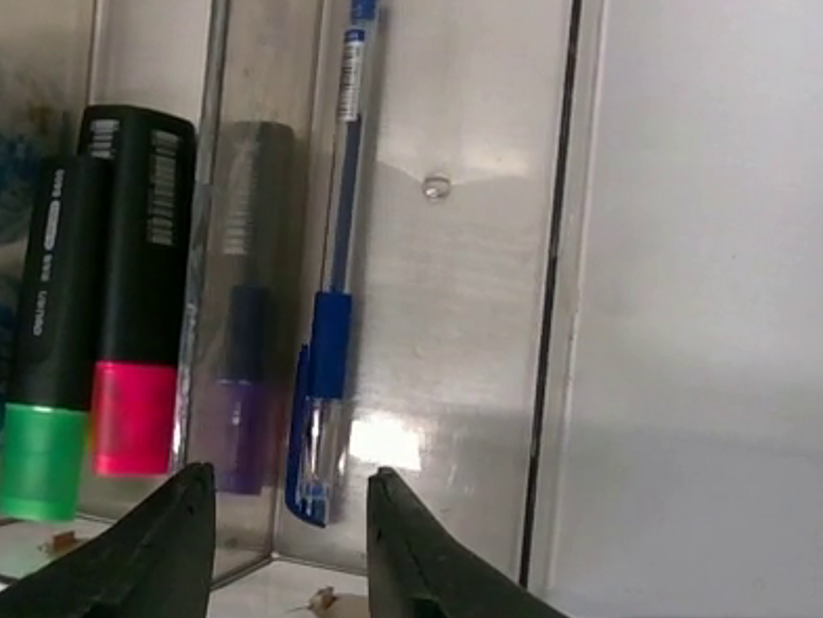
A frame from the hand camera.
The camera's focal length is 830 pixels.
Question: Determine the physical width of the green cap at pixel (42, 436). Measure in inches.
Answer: ~0.9 in.

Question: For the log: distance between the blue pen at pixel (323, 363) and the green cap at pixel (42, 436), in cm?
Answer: ~8.1 cm.

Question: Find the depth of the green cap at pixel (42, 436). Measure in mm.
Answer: ~230 mm.

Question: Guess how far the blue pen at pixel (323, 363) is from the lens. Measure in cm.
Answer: ~23.1 cm.

